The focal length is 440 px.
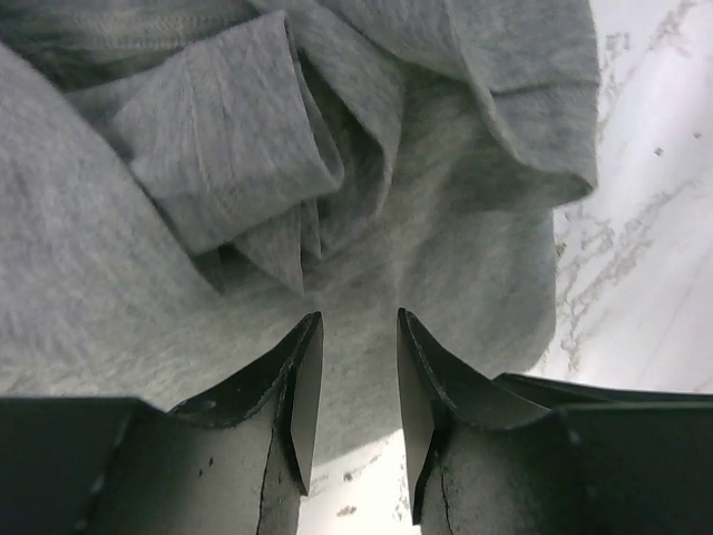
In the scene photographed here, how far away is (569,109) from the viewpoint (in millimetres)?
115

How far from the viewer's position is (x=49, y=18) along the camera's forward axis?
4.26 inches

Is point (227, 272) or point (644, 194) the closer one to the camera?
point (227, 272)

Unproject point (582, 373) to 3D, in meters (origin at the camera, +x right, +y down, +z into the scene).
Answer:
(0.125, 0.060, 0.247)

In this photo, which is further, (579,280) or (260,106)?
(579,280)

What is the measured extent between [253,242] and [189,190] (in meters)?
0.023

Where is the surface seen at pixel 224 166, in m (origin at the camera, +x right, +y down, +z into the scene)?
(-0.032, -0.023, 0.099)

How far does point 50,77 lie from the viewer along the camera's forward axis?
11.3 centimetres

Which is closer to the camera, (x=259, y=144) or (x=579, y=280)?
(x=259, y=144)

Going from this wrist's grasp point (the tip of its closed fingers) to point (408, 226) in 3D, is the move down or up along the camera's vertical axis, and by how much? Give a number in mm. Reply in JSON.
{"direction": "up", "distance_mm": 32}

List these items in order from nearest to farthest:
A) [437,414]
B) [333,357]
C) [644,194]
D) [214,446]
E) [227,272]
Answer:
[214,446] < [437,414] < [227,272] < [333,357] < [644,194]

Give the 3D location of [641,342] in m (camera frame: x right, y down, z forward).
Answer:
(0.163, 0.043, 0.253)

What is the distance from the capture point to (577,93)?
115 millimetres

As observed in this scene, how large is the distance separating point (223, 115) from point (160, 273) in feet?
0.141

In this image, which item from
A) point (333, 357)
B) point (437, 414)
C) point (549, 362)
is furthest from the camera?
point (549, 362)

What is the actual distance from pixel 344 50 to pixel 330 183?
3.3 centimetres

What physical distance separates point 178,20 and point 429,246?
0.100 meters

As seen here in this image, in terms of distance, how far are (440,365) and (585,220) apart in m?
0.146

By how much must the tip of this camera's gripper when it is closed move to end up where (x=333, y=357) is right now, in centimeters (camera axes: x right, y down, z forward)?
(-0.9, 1.4, 1.4)

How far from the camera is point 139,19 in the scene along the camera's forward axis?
0.366ft

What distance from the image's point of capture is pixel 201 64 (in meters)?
0.100

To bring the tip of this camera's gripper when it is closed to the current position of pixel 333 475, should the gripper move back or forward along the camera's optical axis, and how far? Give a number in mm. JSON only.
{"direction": "forward", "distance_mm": 70}

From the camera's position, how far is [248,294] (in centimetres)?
14.3

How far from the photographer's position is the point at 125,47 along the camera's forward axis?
11.4cm

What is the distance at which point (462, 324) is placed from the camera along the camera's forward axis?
17.8 centimetres

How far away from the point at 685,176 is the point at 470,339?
140 mm

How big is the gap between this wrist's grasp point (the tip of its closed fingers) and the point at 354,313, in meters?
0.009
